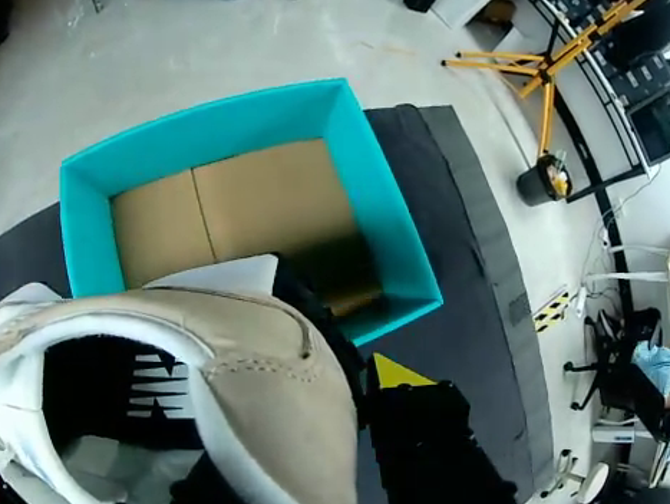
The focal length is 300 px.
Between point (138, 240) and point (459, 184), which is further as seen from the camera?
point (459, 184)

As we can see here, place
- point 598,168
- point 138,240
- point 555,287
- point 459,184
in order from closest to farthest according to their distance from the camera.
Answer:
1. point 138,240
2. point 459,184
3. point 555,287
4. point 598,168

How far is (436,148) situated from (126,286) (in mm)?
565

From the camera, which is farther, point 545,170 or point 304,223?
point 545,170

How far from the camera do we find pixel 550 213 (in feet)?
5.34

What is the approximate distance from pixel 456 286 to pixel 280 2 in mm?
1991

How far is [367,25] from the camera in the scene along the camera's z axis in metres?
1.54

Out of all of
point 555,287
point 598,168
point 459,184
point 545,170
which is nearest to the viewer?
point 459,184

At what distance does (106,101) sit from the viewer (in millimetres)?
1087

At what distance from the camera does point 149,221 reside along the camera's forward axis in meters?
0.37

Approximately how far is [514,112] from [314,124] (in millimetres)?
2026

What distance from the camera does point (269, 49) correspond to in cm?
133.9

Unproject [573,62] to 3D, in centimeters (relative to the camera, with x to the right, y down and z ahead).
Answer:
(187.1, -149.2, 145.4)

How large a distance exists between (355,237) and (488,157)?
1.51 meters

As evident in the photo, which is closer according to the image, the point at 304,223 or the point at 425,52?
the point at 304,223

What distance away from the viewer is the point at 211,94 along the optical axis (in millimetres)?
1228

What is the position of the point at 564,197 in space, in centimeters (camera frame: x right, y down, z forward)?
(131.7, -30.7, 134.7)

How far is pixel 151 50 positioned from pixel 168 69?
0.24m

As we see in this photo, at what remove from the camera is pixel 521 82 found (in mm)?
1829

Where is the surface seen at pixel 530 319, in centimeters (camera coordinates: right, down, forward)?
(39.7, 14.1, 51.3)

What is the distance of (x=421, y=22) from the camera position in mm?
1682

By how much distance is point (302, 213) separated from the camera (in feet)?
1.40

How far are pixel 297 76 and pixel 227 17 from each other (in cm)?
68.3
